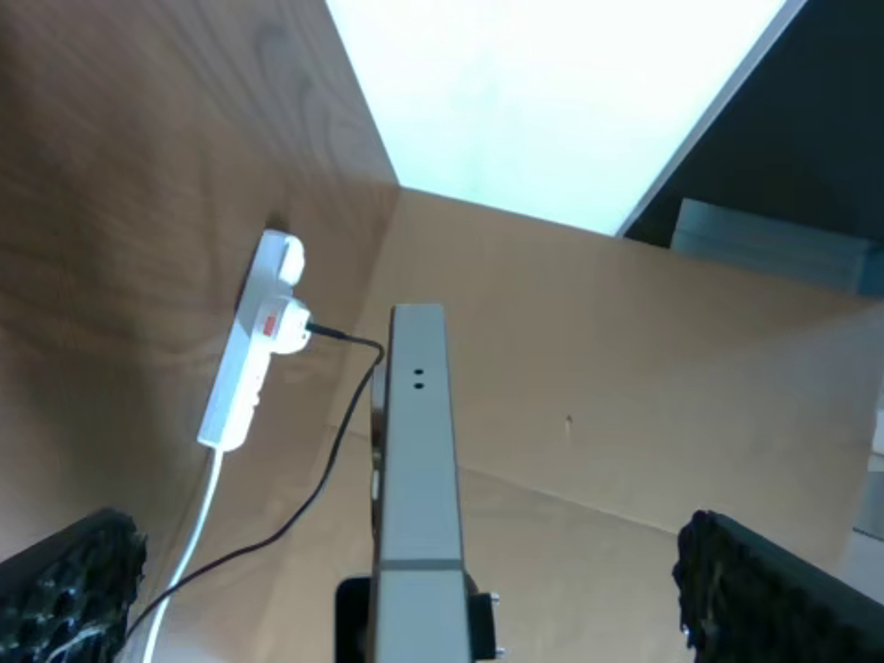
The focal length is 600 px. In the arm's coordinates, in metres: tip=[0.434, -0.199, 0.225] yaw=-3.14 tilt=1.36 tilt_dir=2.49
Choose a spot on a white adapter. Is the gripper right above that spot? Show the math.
White adapter: at (269, 330)
Where the gripper would land: left of the image
Offset right in the image ≈ 0.186 m
Offset up in the image ≈ -0.365 m
Image right, in the arm's axes = (cos(yaw), sin(yaw)) = (cos(-3.14), sin(-3.14)) = (-1.000, -0.002)
Image up, in the arm's axes = (-sin(yaw), cos(yaw)) = (0.002, -1.000)
Move = offset right × image right + offset up × image up = 0.186 × (-1.000, -0.002) + (-0.365) × (0.002, -1.000) = (-0.187, 0.365) m
New position = tip + move = (0.434, -0.199) + (-0.187, 0.365) = (0.247, 0.166) m
Distance to move = √((-0.187)² + 0.365²) = 0.410 m
Lined up (within 0.02 m)? 0.410 ≥ 0.02, so no
